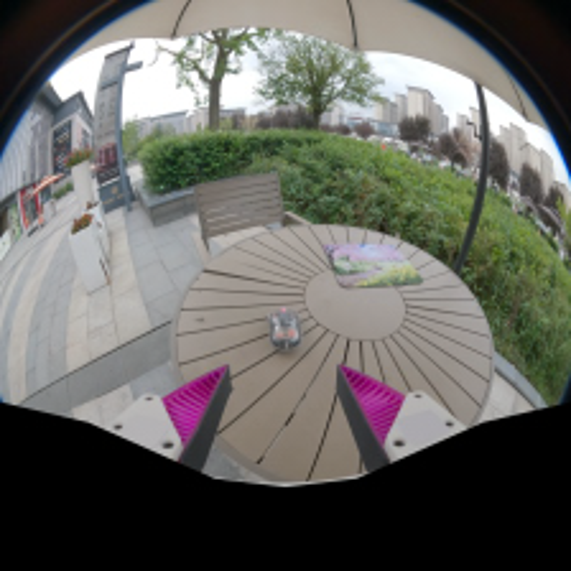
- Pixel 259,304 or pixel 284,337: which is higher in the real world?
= pixel 284,337
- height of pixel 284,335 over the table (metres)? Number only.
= 0.028
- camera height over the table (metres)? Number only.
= 0.342
